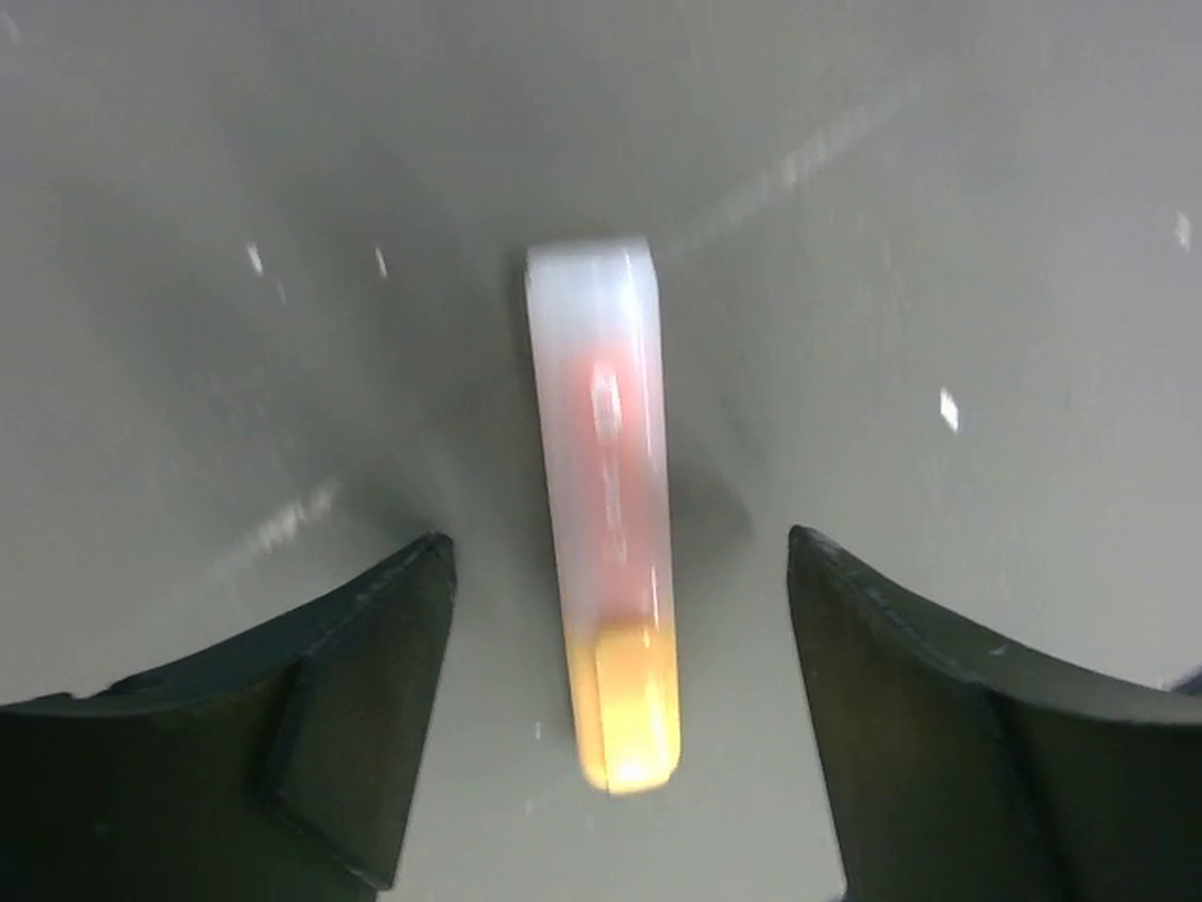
(1) How far away from the viewer does the orange-pink stick sit?
[A] 141 mm [B] 252 mm
Solution: A
(2) Quick check: width of the orange-pink stick?
[A] 23 mm [B] 11 mm
Solution: A
(3) Whats the length of the orange-pink stick
[A] 117 mm [B] 169 mm
Solution: A
